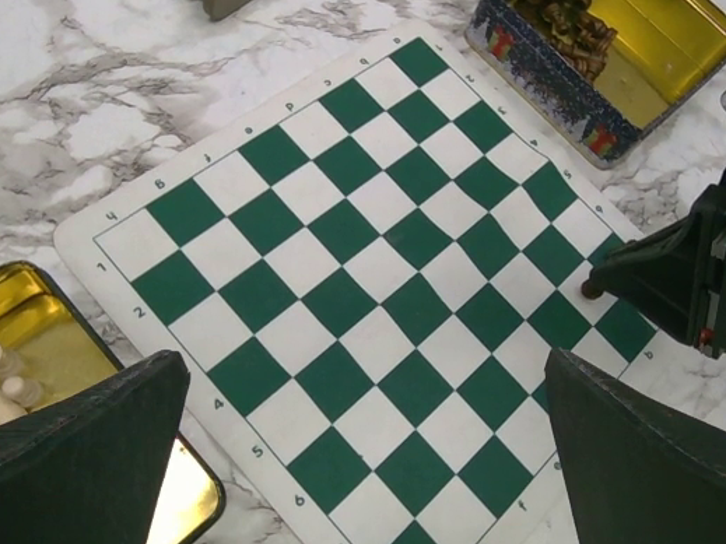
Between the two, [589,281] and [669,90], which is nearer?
[589,281]

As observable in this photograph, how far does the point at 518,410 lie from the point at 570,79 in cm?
24.6

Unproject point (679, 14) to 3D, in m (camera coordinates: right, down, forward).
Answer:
(0.281, -0.228, 0.524)

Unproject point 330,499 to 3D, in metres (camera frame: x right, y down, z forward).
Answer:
(-0.018, 0.133, 0.350)

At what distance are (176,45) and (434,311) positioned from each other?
0.270m

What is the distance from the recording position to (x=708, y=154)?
1.669 ft

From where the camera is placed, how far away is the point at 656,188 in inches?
19.06

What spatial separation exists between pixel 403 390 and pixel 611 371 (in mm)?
152

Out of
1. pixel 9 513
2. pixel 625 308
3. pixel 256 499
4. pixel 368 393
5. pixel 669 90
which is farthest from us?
pixel 669 90

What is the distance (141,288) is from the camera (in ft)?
1.242

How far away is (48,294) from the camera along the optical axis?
0.353m

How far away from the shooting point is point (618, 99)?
50.6 centimetres

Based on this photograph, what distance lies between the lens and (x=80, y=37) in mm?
441

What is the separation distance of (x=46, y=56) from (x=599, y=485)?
0.455 m

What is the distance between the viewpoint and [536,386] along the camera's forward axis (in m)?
0.399

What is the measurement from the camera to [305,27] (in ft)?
1.577

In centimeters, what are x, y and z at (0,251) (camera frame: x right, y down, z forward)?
(-21.8, -1.2, 37.3)

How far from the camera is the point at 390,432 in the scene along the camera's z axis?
37.1 centimetres

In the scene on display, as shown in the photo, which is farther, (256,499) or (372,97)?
(372,97)

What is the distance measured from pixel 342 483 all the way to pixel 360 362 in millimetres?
74

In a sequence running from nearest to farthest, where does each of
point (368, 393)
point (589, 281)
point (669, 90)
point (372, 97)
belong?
point (368, 393) < point (589, 281) < point (372, 97) < point (669, 90)

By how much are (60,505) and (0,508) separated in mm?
15

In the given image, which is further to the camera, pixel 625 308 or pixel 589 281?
pixel 625 308
